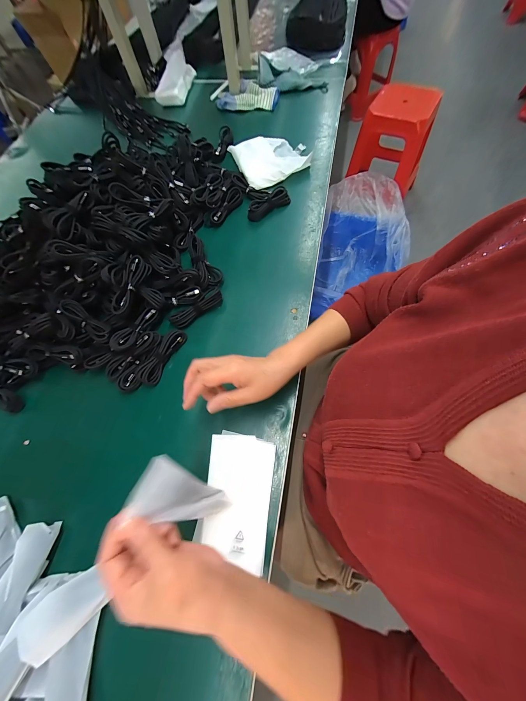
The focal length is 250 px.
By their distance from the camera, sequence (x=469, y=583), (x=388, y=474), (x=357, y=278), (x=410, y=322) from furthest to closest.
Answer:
(x=357, y=278), (x=410, y=322), (x=388, y=474), (x=469, y=583)

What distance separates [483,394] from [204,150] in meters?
0.820

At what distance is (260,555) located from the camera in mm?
326

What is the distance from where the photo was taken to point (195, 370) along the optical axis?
33.0 centimetres

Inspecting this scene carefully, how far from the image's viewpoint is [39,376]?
18.20 inches

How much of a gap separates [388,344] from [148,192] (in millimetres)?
588

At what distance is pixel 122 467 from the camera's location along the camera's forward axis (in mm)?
424

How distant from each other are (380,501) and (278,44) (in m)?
1.404

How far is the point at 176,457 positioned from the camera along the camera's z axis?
45.0 centimetres

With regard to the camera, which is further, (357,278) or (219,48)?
(357,278)

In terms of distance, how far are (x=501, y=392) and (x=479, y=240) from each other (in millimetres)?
142

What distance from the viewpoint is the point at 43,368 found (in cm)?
46.6

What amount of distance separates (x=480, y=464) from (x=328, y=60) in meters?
1.247

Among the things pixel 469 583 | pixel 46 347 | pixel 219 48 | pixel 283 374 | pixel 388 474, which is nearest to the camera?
pixel 469 583

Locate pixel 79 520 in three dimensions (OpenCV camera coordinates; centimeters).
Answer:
(-27.8, 25.8, 37.4)

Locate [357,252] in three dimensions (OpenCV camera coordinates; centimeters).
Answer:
(57.0, -58.6, 148.2)

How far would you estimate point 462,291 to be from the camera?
0.683 ft

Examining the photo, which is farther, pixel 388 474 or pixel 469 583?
pixel 388 474

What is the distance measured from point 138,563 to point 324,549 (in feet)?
0.990

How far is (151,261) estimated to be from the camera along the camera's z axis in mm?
475

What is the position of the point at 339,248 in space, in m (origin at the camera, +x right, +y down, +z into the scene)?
(0.458, -0.615, 1.484)

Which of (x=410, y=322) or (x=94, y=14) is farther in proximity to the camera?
(x=94, y=14)

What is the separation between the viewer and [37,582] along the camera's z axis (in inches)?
13.00
